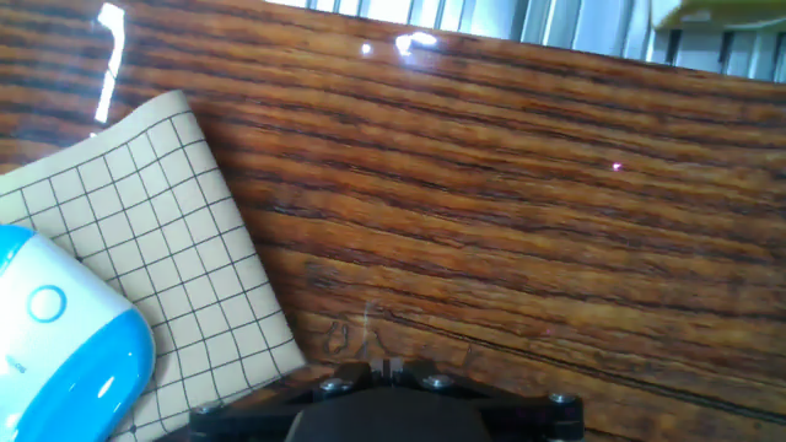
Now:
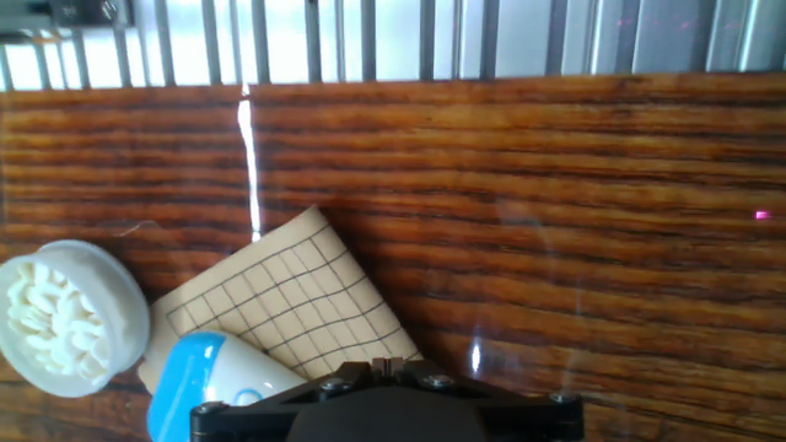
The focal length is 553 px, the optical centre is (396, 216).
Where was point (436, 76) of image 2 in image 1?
[319, 8]
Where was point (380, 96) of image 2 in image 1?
[267, 15]
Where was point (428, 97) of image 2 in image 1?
[309, 24]
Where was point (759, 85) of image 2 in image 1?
[555, 57]
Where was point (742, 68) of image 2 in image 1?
[544, 41]
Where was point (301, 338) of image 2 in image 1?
[126, 245]
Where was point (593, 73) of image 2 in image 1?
[442, 28]
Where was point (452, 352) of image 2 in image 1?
[289, 270]
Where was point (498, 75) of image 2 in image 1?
[369, 16]
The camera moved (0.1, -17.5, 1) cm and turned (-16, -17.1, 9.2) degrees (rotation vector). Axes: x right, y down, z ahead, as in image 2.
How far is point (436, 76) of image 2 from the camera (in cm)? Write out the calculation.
In image 1: (319, 8)
Lens distortion: small
With the camera's turn undone = (319, 8) rotated by (16, 17.1, -9.2) degrees = (435, -188)
Shift in y = -188 − 76 = -264 px
Pixels from centre = -188 − 216 = -404 px
Depth = (focal length × move down − pixels from centre × move ahead) / shift = (553 × (-17.5) − (-404) × 1) / (-264) = (-9677.5 − (-404)) / (-264) = -9273.5 / (-264) = 35.1 cm
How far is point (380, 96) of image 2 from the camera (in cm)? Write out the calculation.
In image 1: (267, 15)
Lens distortion: small
With the camera's turn undone = (267, 15) rotated by (16, 17.1, -9.2) degrees = (381, -160)
Shift in y = -160 − 96 = -256 px
Pixels from centre = -160 − 216 = -376 px
Depth = (focal length × move down − pixels from centre × move ahead) / shift = (553 × (-17.5) − (-376) × 1) / (-256) = (-9677.5 − (-376)) / (-256) = -9301.5 / (-256) = 36.3 cm
